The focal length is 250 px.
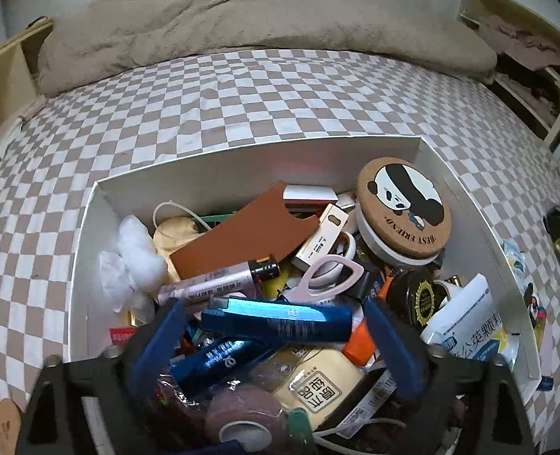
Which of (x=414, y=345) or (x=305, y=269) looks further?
(x=305, y=269)

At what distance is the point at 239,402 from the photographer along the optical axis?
0.101m

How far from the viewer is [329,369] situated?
0.121 metres

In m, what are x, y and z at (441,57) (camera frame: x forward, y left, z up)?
(0.629, -0.644, 0.675)

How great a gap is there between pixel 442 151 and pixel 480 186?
0.334 feet

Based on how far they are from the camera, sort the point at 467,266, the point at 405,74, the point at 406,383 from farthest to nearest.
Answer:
the point at 405,74 → the point at 467,266 → the point at 406,383

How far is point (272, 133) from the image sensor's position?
359 millimetres

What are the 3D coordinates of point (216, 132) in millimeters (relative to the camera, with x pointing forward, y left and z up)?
(354, 98, 149)

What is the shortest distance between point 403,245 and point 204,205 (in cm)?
16.2

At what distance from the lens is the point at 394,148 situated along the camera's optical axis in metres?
0.207

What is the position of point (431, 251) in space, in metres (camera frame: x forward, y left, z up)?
(0.164, -0.118, -0.018)

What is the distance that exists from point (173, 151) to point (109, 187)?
0.190m

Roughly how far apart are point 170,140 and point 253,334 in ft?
1.096

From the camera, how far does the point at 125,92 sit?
0.446 meters

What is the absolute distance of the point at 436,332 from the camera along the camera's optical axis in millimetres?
117

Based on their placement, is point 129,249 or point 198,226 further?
point 198,226

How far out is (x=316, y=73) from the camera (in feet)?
1.687

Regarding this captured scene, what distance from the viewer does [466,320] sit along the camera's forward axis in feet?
0.376

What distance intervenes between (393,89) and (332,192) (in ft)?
1.642

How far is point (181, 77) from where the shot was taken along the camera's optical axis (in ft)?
1.580

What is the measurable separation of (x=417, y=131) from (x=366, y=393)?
48.1 cm

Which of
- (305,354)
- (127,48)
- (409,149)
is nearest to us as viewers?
(305,354)

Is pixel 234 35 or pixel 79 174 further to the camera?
pixel 234 35
